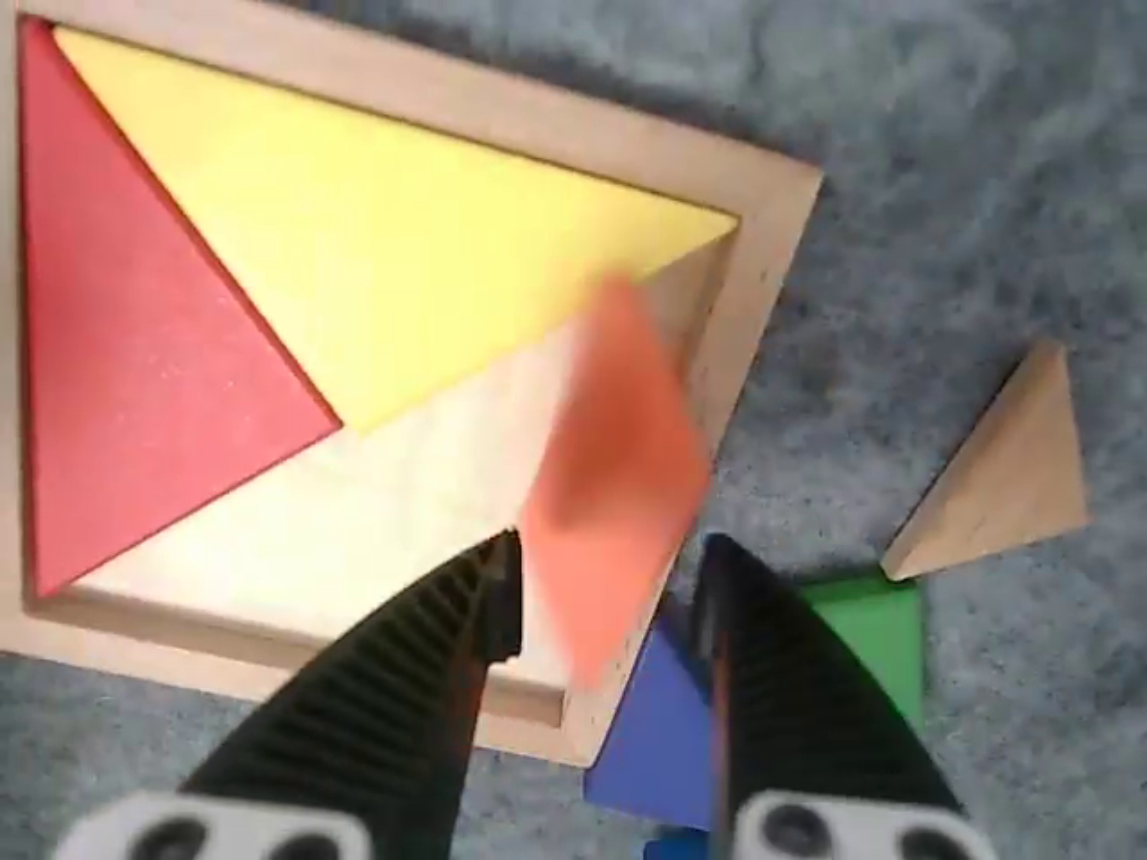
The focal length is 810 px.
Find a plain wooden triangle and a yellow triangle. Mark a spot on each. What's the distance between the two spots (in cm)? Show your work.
Plain wooden triangle: at (995, 486), depth: about 14.0 cm
Yellow triangle: at (395, 233), depth: about 12.3 cm
Gap in the image plane: about 10.7 cm
Depth gap = 14.0 - 12.3 = 1.7 cm
Straight-line distance = sqrt(gap in the image plane^2 + depth gap^2) = sqrt(10.7^2 + 1.7^2) = 10.8 cm
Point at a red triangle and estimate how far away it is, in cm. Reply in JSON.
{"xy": [135, 359], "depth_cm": 13.3}
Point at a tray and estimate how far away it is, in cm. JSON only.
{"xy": [762, 287], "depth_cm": 12.5}
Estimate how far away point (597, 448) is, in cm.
13.7
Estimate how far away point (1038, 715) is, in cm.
16.8
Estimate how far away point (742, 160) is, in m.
0.118
